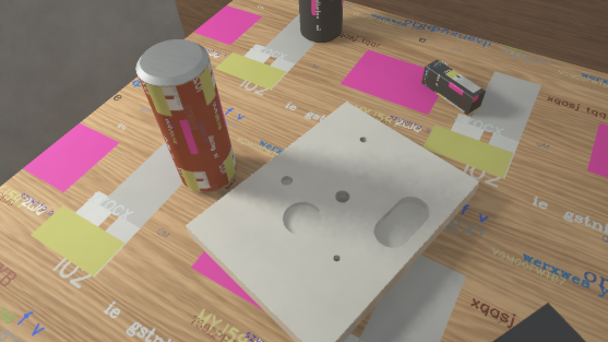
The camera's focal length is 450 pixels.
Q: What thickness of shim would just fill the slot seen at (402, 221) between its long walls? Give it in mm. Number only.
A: 28
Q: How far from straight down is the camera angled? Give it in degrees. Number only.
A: 39
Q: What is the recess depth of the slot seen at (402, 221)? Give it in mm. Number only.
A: 8
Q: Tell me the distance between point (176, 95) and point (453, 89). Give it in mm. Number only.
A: 284
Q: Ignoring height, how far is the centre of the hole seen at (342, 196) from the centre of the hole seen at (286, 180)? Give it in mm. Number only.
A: 52
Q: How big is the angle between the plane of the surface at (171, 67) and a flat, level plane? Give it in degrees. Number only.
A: 0
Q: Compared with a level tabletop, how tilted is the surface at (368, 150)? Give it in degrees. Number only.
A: 0
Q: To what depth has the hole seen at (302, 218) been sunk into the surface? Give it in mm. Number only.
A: 4
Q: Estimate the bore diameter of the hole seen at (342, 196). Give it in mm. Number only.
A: 13
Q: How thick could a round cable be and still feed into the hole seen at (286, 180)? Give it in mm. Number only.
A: 10
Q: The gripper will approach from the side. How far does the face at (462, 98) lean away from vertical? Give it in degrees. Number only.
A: 1
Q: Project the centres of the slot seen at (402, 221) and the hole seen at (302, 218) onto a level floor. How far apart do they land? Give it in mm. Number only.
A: 82
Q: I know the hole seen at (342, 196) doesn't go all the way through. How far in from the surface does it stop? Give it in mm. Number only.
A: 13
